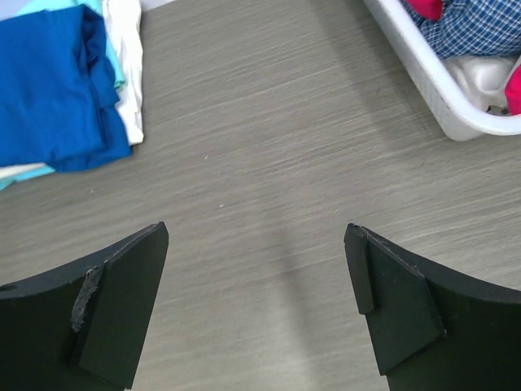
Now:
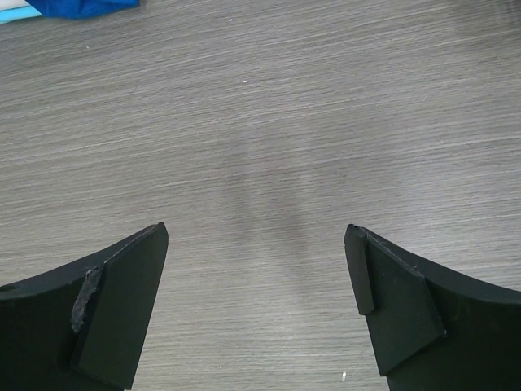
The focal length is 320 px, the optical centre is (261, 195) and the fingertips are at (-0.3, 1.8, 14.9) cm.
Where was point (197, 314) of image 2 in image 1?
out of view
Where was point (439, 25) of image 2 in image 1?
[372, 144]
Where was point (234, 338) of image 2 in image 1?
out of view
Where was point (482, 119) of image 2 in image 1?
[424, 215]
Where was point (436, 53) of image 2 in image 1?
[375, 165]
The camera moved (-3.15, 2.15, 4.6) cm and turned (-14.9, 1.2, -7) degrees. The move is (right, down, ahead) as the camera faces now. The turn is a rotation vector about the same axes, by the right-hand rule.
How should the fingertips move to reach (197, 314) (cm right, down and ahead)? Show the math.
Match in image 1: out of view, so can't triangulate
Depth by eye ≈ 29.7 cm
Right of the camera = (x - centre x) · depth / focal length = (197 - 261) · 29.7 / 320 = -5.9 cm
Down from the camera = (y - centre y) · depth / focal length = (314 - 195) · 29.7 / 320 = 11.0 cm
Offset = (right, down, depth) - fingertips = (-5.9, 11.0, 29.7) - (-0.3, 1.8, 14.9) = (-5.6, 9.2, 14.8) cm
Between the fingers? no
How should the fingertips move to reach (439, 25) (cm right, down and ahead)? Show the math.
Match in image 1: (372, 144)
Lens distortion: small
Without the rotation = (372, 144) rotated by (14.9, -1.2, 7) degrees = (383, 69)
Shift in x = 383 - 439 = -56 px
Pixels from centre = 383 - 261 = 122 px
Depth = (focal length · move right - pixels from centre · move ahead) / shift = (320 · (-3.15) - 122 · 4.6) / (-56) = (-1008 - 561.2) / (-56) = -1569.2 / (-56) = 28.0 cm
Right of the camera ≈ 15.8 cm
Down from the camera ≈ -15.0 cm
Offset = (right, down, depth) - fingertips = (15.8, -15.0, 28.0) - (-0.3, 1.8, 14.9) = (16.1, -16.8, 13.1) cm
Between the fingers? no
